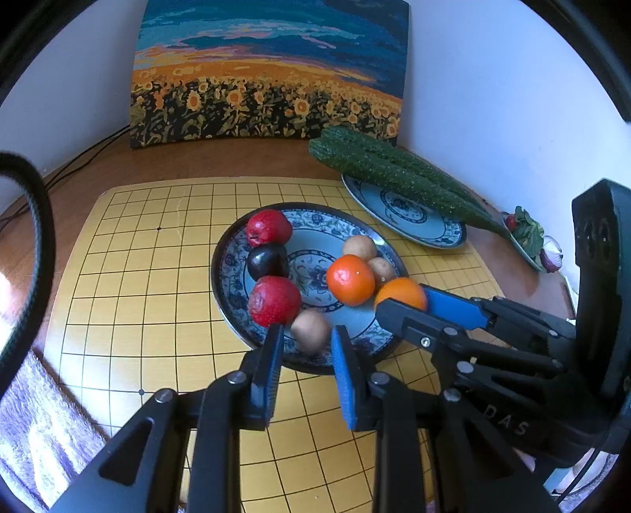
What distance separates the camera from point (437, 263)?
23.1 centimetres

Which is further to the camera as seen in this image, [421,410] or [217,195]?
[217,195]

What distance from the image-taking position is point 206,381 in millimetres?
119

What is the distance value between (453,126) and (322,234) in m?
0.47

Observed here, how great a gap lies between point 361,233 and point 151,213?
19.6 centimetres

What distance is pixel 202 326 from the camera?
5.48 inches

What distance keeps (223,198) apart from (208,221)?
0.116 ft

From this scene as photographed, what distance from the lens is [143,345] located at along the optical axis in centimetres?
12.0

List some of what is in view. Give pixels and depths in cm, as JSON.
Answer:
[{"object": "red plum", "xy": [274, 300], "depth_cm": 12.6}, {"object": "brown longan", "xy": [310, 329], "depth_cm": 12.8}]

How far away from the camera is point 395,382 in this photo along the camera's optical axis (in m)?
0.07

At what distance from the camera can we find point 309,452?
0.10 metres

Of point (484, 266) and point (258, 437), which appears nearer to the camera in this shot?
point (258, 437)

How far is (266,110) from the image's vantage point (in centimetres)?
31.7

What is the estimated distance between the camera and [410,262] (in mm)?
220

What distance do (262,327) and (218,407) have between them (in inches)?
3.16

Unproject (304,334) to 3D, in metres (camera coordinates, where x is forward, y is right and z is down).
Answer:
(0.127, 0.000, 0.035)

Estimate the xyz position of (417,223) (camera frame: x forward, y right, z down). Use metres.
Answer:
(0.261, 0.133, -0.053)

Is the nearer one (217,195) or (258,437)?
(258,437)
